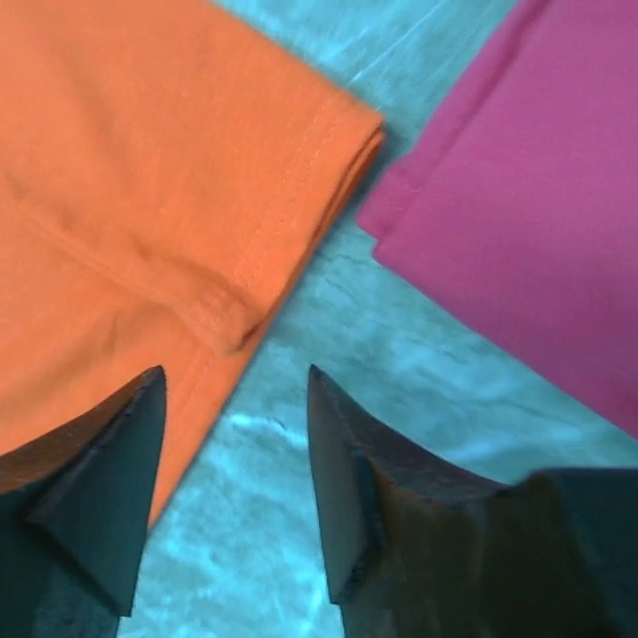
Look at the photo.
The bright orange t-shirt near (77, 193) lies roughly 0.098 m from the fingertips.
